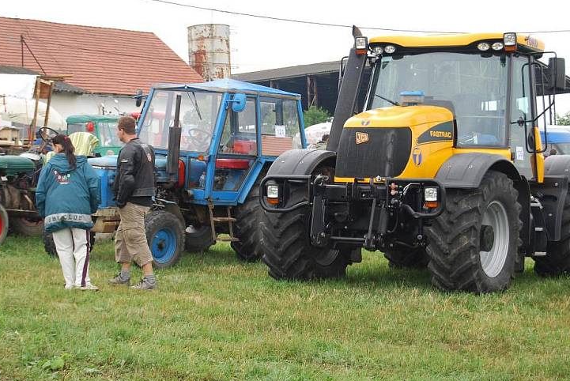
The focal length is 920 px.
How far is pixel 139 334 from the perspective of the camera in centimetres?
673

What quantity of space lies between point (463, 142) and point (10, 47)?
27.5 m

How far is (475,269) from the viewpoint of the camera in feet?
28.8

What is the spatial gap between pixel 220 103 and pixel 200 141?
0.56m

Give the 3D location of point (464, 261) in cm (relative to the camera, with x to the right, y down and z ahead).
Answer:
(170, 67, 873)

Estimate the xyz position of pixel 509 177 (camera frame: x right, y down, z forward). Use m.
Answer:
(2.33, -0.14, 9.55)

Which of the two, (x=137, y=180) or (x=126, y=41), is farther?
(x=126, y=41)

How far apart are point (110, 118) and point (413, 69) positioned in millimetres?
10082

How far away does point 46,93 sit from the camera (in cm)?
1741

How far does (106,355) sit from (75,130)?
1457cm

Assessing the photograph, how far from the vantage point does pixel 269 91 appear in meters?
12.5

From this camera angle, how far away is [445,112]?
9412 mm

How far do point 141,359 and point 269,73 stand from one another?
39.2 m

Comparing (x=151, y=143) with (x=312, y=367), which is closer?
(x=312, y=367)

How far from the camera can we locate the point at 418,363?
6138 millimetres

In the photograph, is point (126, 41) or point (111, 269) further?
point (126, 41)

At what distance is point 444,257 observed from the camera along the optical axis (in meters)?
8.76

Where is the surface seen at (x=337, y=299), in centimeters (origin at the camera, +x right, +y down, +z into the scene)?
(50, 102, 860)

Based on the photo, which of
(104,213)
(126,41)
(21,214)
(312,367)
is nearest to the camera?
(312,367)

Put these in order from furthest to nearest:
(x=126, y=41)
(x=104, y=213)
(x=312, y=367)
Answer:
(x=126, y=41) → (x=104, y=213) → (x=312, y=367)

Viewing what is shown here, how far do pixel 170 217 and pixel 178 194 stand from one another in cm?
76

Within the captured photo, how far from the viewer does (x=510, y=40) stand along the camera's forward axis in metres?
9.54

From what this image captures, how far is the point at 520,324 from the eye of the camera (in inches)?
298
